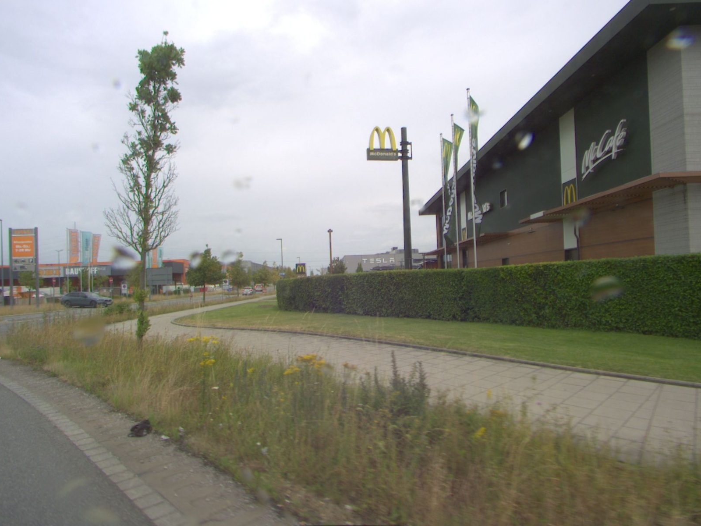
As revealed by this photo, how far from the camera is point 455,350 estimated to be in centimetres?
814

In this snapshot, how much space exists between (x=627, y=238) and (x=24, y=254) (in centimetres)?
4584

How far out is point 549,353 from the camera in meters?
7.72

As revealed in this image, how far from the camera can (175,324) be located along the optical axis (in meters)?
15.8

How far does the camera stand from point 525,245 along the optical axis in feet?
85.2

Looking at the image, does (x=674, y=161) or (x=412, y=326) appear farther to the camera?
(x=674, y=161)

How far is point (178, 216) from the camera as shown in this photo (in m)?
8.55

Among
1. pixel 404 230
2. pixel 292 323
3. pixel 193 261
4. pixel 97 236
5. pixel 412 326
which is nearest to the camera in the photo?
pixel 412 326

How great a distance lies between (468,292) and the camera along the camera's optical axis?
12.9 metres

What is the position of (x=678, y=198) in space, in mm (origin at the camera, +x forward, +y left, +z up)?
(13987, -10548, 1988)

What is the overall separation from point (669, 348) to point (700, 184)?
8291 mm

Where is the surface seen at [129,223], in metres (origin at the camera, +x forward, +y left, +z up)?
(7.65, 3.94, 0.67)

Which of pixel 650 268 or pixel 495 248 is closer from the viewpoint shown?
pixel 650 268

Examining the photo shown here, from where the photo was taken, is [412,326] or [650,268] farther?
[412,326]

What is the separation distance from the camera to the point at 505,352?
25.9ft

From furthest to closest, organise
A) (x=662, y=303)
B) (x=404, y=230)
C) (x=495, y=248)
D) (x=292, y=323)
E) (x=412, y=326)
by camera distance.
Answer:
(x=404, y=230) > (x=495, y=248) > (x=292, y=323) > (x=412, y=326) > (x=662, y=303)

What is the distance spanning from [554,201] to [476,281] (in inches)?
486

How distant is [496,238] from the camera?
102 ft

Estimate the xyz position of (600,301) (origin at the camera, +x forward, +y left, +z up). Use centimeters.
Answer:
(1003, -581, -87)

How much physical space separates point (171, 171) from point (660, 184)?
47.0 ft

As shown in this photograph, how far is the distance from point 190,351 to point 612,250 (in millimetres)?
16656

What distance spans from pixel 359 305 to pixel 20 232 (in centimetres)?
3794

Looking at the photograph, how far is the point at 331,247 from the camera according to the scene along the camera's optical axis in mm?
37639
